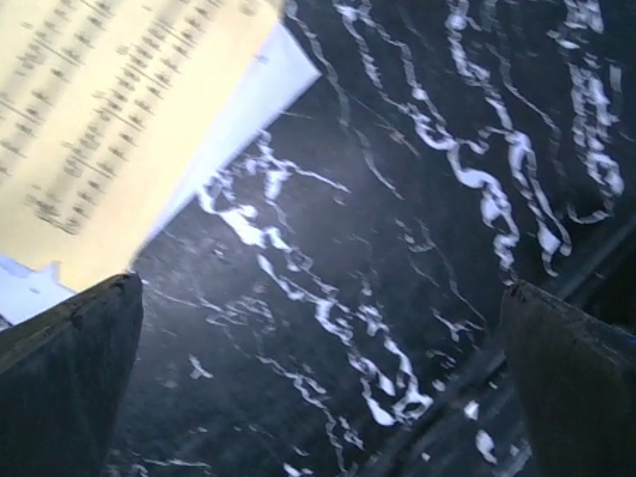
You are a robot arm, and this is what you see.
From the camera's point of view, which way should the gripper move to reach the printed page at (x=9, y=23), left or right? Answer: Left.
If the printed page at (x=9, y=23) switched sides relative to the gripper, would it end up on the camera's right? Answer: Yes.
